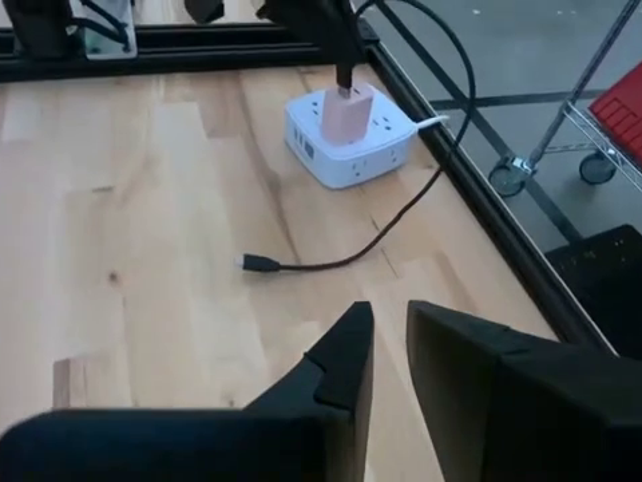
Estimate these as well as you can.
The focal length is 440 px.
Does the pink adapter sit on the left-hand side of the gripper in this picture?
yes
remaining gripper advance to the white power strip? Give it in millimetres. Number only.
304
If we only count the gripper's forward direction, how far is the pink adapter from the fingertips? Give it in millimetres. Number only.
295
On the wrist camera, does the arm need to shift up or down to be pointed dead at the pink adapter?
up
how far sideways is the white power strip from the tool tip
Give it in millimetres.
left by 6
